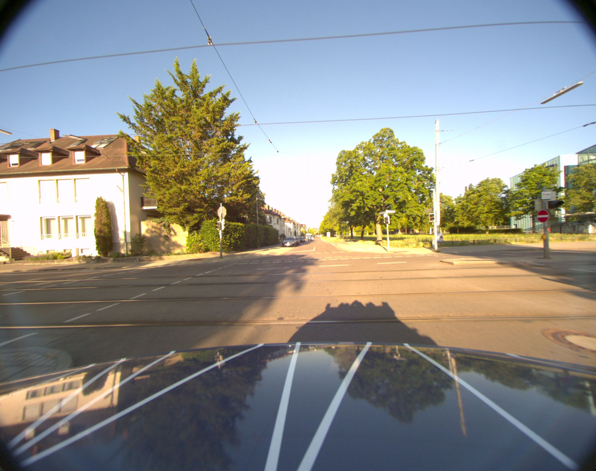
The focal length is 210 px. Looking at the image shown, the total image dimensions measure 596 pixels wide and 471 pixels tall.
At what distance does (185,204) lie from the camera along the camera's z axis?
15770mm

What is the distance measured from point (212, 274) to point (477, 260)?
13506 mm

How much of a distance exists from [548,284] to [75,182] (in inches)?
1148

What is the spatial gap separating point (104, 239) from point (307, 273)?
1758 cm

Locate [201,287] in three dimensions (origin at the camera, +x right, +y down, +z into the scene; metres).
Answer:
(-3.30, 1.67, 7.09)

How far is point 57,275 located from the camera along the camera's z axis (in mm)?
11507

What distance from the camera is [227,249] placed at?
62.2ft

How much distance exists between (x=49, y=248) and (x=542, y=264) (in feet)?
108

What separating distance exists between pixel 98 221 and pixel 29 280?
8.03 meters

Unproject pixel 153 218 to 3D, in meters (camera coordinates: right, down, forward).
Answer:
(-14.17, -1.90, 20.40)

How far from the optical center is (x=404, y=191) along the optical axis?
19737 mm

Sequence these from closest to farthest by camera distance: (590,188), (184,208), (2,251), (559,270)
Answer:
1. (559,270)
2. (184,208)
3. (2,251)
4. (590,188)

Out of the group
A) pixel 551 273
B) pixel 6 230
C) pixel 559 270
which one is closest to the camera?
pixel 551 273

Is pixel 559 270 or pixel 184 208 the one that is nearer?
pixel 559 270

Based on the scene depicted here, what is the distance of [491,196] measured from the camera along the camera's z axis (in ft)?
122

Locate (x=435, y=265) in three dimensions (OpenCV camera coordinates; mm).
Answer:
(6495, 1320, 9987)

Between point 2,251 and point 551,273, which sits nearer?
point 551,273

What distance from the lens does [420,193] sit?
2347cm

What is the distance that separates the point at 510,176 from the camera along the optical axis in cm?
4892

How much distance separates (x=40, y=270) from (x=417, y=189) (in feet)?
107

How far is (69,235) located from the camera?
18087 millimetres

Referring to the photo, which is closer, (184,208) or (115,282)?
(115,282)

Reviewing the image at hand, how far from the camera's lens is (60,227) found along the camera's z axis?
58.4ft
